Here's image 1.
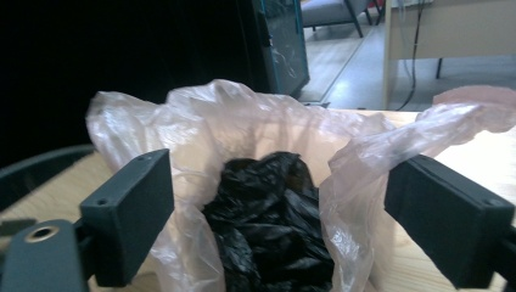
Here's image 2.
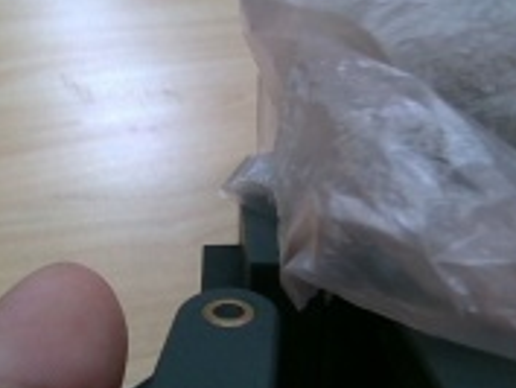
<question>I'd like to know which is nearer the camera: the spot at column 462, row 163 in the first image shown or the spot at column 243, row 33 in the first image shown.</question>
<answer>spot at column 462, row 163 in the first image shown</answer>
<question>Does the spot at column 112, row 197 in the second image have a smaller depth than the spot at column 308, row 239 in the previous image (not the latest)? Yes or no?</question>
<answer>No.</answer>
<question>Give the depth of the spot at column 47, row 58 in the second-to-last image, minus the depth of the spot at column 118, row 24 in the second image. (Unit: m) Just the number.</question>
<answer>0.576</answer>
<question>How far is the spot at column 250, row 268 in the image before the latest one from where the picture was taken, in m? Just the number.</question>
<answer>0.184</answer>
